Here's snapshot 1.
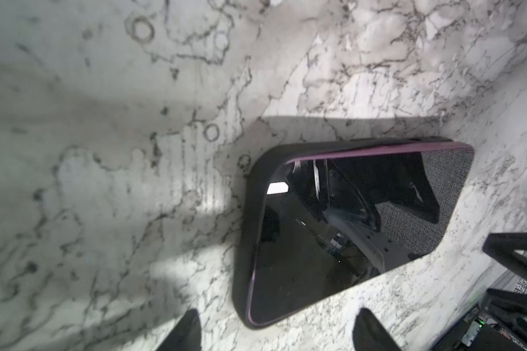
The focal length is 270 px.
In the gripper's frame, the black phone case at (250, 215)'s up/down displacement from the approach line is 3.1 centimeters up.
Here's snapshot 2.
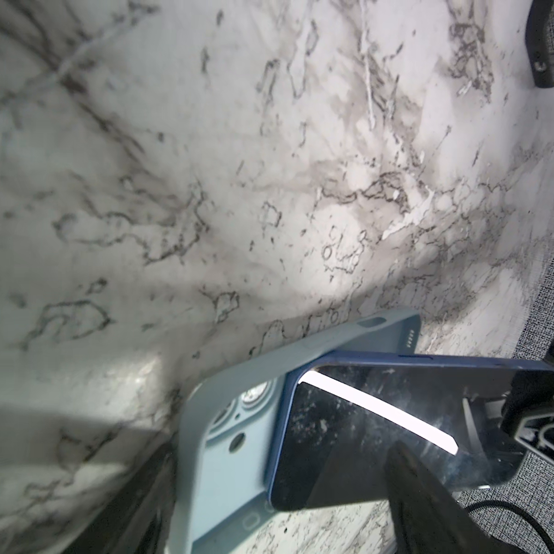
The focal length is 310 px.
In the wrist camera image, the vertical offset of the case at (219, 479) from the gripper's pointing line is 1.3 centimeters down.
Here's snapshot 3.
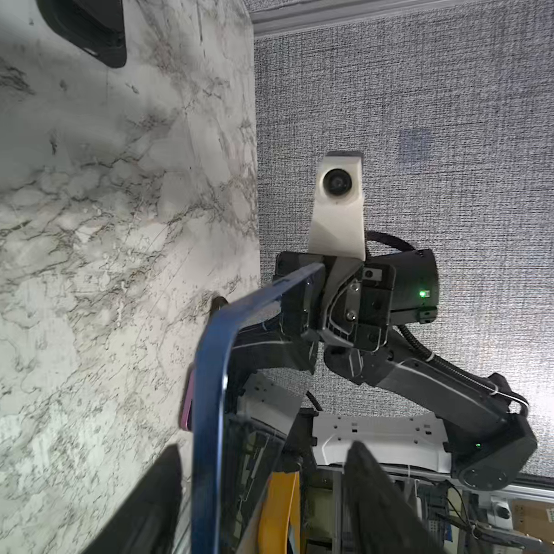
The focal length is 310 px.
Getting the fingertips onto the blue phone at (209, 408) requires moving 1.1 centimeters to the left, 3.6 centimeters up and 1.3 centimeters back.
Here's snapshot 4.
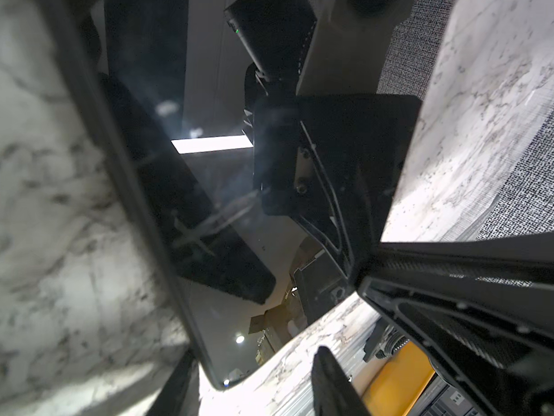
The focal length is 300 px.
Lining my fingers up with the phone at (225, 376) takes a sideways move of 0.9 centimeters to the left.
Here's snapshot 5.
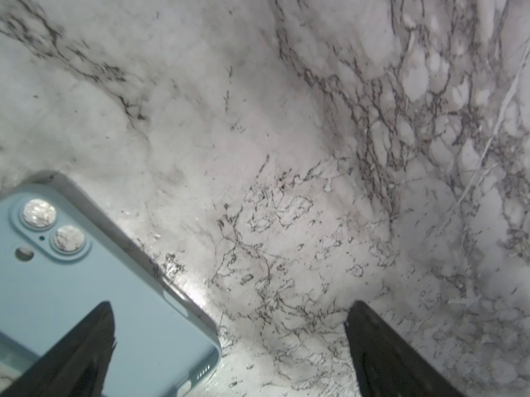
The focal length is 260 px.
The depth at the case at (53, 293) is 13.7 centimeters.
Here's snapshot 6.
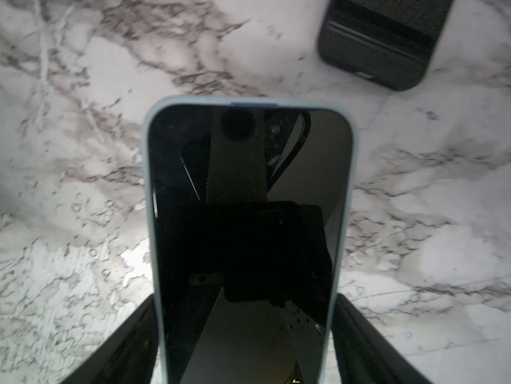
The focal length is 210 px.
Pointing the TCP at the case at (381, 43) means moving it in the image up.
